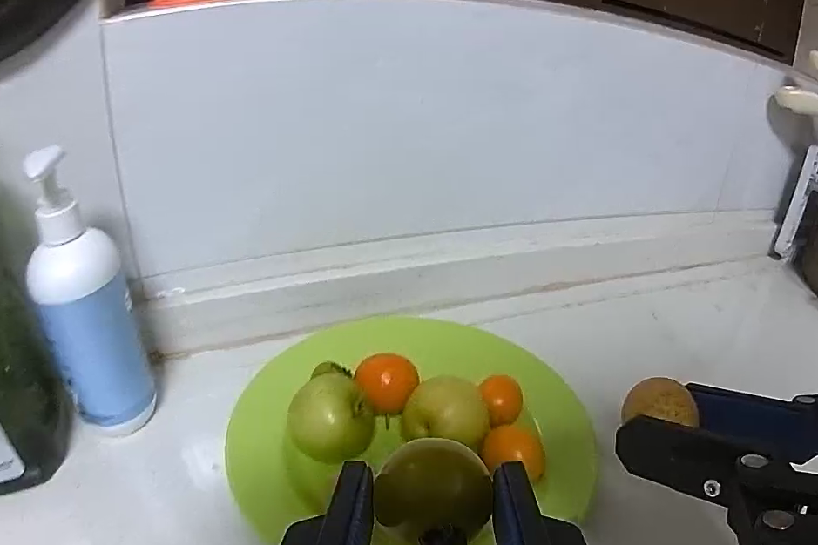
Since the green pomegranate won't move, the white pump bottle must go to the right in the image to meet it.
To place the lime green plate at (550, 377) at the white pump bottle, the robot would have to move it horizontally to the left in the image.
The depth of the white pump bottle relative to the lime green plate at (550, 377), from the camera's perspective: closer.
toward the white pump bottle, the camera-relative depth direction for the green pomegranate: farther
The answer for where the white pump bottle is vertically in the image relative to the green pomegranate is up.
